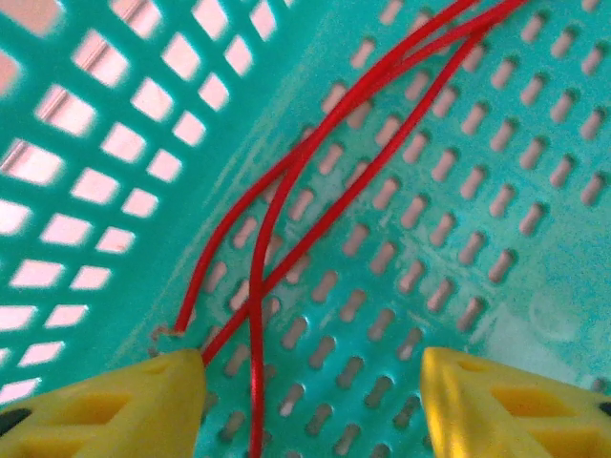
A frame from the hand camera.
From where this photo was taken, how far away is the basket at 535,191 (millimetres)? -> 99
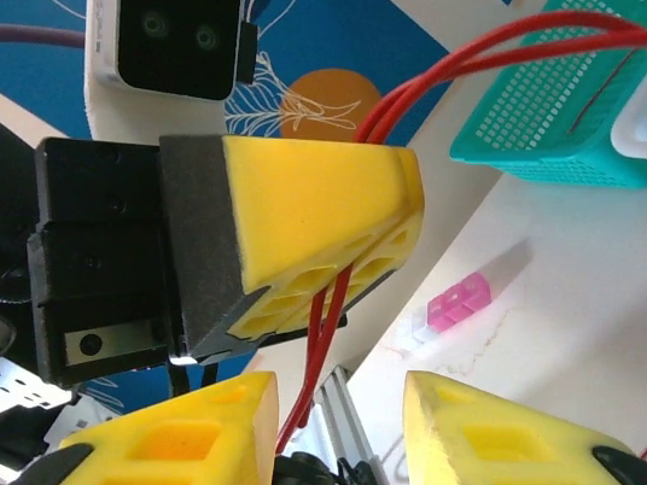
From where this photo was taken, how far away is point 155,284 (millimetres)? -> 140
